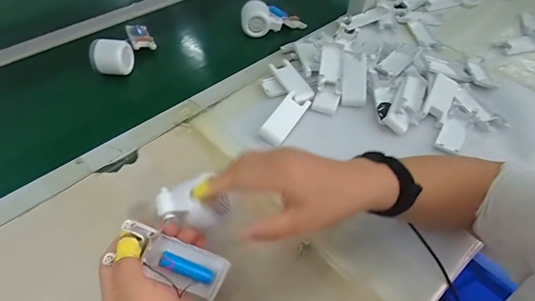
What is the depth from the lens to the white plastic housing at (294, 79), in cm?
55.2
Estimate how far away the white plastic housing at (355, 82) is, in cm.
54.4
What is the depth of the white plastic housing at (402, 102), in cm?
52.7
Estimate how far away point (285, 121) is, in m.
0.501
